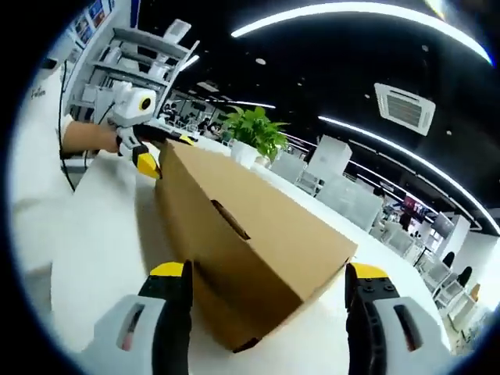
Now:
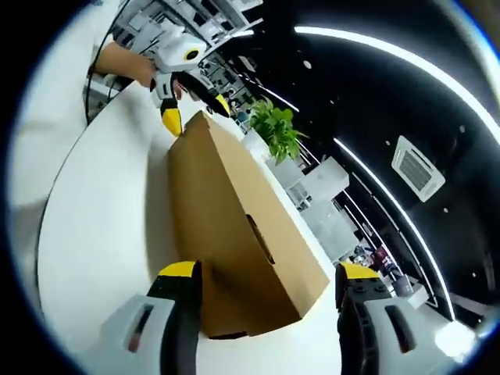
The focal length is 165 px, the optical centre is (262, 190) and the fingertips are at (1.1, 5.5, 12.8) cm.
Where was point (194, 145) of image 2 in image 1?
[169, 172]
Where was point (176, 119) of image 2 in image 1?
[150, 160]
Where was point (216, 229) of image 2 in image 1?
[197, 231]
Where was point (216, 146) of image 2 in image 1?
[183, 162]
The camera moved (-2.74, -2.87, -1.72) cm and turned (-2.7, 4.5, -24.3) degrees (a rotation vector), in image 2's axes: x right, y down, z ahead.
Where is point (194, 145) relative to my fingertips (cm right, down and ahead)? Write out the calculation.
In image 1: (169, 172)
Lens distortion: too large to triangulate
Depth: about 20.3 cm
Right of the camera: about -9.2 cm
Down from the camera: about -6.0 cm
Offset = (right, down, depth) - fingertips = (-9.2, -6.0, 20.3) - (1.1, 5.5, 12.8) = (-10.3, -11.5, 7.5) cm
Between the fingers? no
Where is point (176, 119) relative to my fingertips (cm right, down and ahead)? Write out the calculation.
In image 1: (150, 160)
Lens distortion: too large to triangulate
Depth: about 19.8 cm
Right of the camera: about -12.5 cm
Down from the camera: about -10.1 cm
Offset = (right, down, depth) - fingertips = (-12.5, -10.1, 19.8) - (1.1, 5.5, 12.8) = (-13.6, -15.6, 7.0) cm
Between the fingers? no
